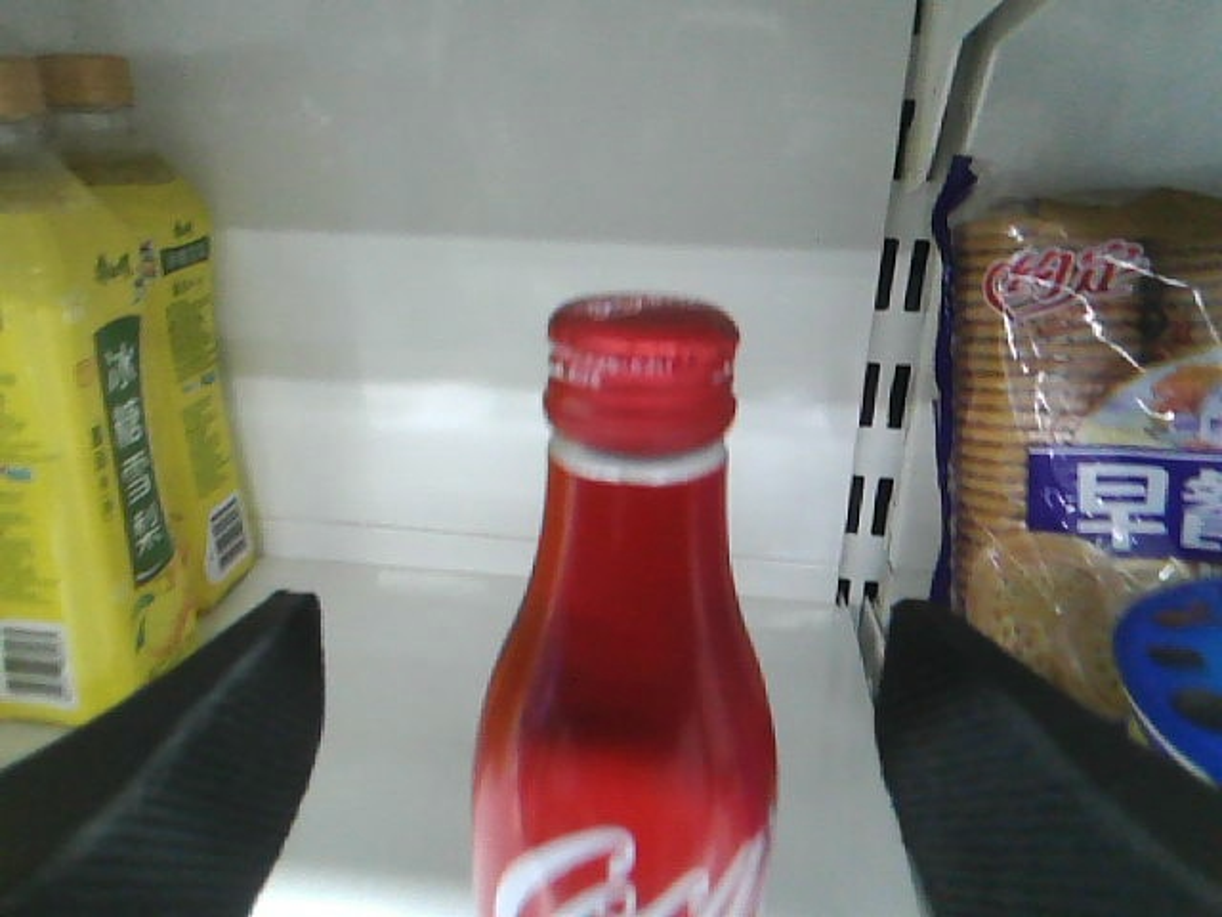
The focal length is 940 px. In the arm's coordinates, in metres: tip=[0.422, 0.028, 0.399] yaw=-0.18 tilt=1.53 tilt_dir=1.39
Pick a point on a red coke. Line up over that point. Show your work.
Red coke: at (625, 755)
Spot straight below the gripper: (601, 833)
Offset right in the image ≈ 0.004 m
Offset up in the image ≈ 0.006 m
Image right, in the arm's axes = (cos(yaw), sin(yaw)) = (cos(-0.18), sin(-0.18)) = (0.984, -0.179)
Image up, in the arm's axes = (-sin(yaw), cos(yaw)) = (0.179, 0.984)
Move = offset right × image right + offset up × image up = 0.004 × (0.984, -0.179) + 0.006 × (0.179, 0.984) = (0.005, 0.005) m
Target = tip + move = (0.422, 0.028) + (0.005, 0.005) = (0.427, 0.033) m
Distance to move = √(0.005² + 0.005²) = 0.007 m
Lined up already (within 0.02 m)? 0.007 < 0.02, so yes
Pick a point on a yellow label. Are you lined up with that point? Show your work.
Yellow label: at (96, 621)
Spot straight below the gripper: (601, 833)
Offset right in the image ≈ -0.162 m
Offset up in the image ≈ 0.166 m
Image right, in the arm's axes = (cos(yaw), sin(yaw)) = (cos(-0.18), sin(-0.18)) = (0.984, -0.179)
Image up, in the arm's axes = (-sin(yaw), cos(yaw)) = (0.179, 0.984)
Move = offset right × image right + offset up × image up = -0.162 × (0.984, -0.179) + 0.166 × (0.179, 0.984) = (-0.130, 0.192) m
Target = tip + move = (0.422, 0.028) + (-0.130, 0.192) = (0.292, 0.220) m
Distance to move = √((-0.130)² + 0.192²) = 0.232 m
Lined up (within 0.02 m)? 0.232 ≥ 0.02, so no
